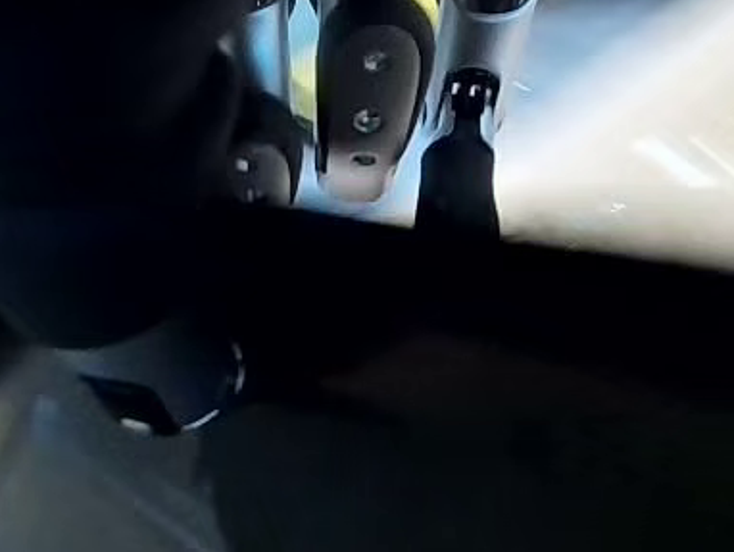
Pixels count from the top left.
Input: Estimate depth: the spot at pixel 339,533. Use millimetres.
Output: 81 millimetres
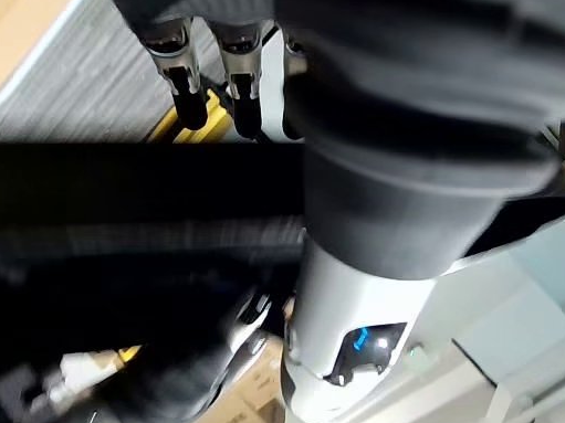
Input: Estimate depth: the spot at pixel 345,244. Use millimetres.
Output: 85 millimetres
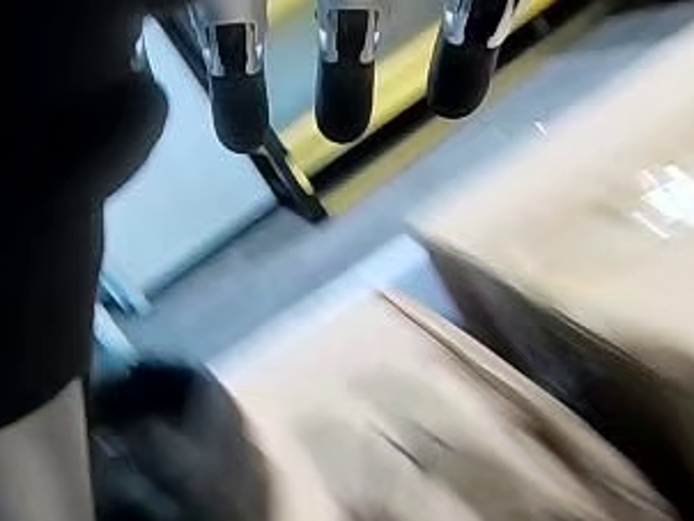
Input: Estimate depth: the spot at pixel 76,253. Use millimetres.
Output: 71 millimetres
